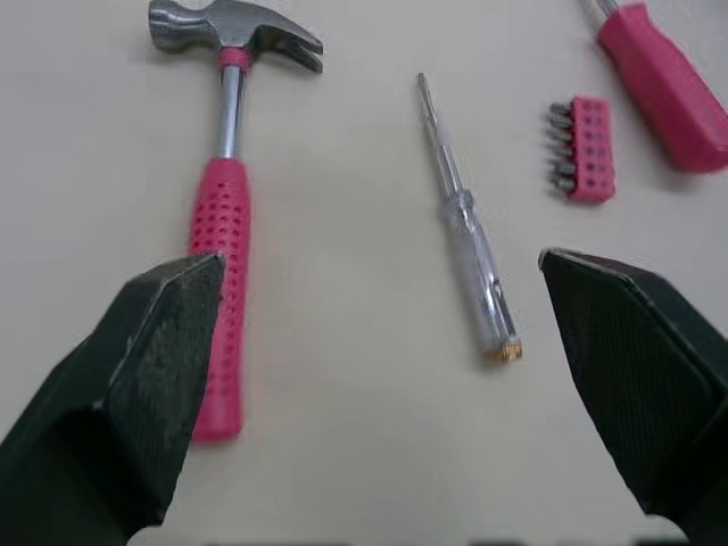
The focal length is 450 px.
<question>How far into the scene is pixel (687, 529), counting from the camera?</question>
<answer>Approximately 62 mm.</answer>
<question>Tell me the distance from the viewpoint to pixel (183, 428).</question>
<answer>It's roughly 74 mm from the lens.</answer>
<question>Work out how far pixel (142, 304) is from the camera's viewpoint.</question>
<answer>Somewhere near 65 mm.</answer>
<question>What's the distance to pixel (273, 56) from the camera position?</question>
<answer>It's 196 mm away.</answer>
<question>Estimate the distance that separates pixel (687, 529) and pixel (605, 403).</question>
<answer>20 mm</answer>
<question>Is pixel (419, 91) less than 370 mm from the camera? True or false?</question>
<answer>True.</answer>
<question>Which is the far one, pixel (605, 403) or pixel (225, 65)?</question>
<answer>Pixel (225, 65), it's more distant.</answer>
